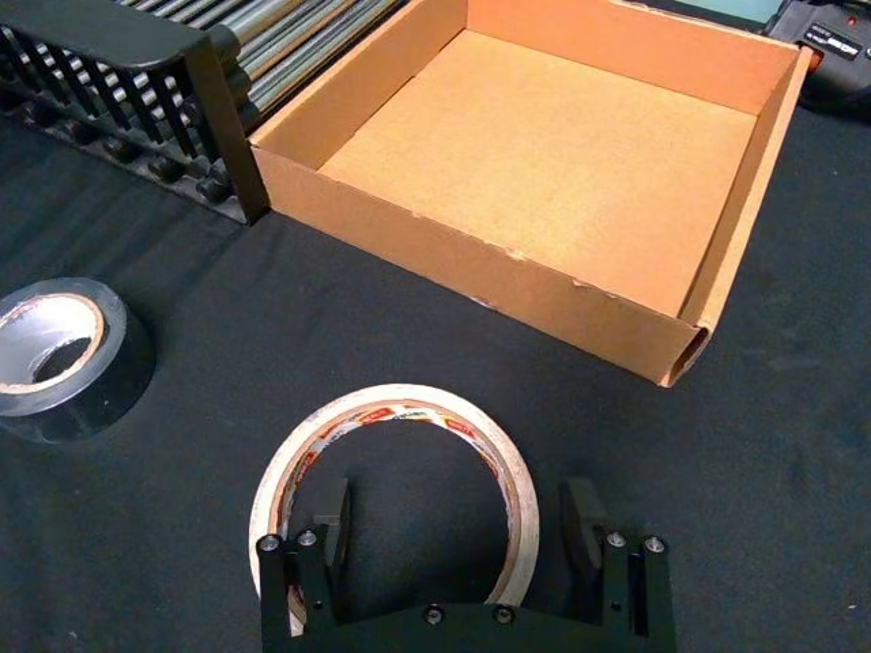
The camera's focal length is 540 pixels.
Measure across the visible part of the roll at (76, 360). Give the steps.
Real size ~ 6.2 cm
Edges: (76, 279), (76, 440)
Size in pixels = 440 - 279 = 161 px
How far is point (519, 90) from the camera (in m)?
0.312
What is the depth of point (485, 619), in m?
0.116
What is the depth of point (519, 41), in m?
0.339
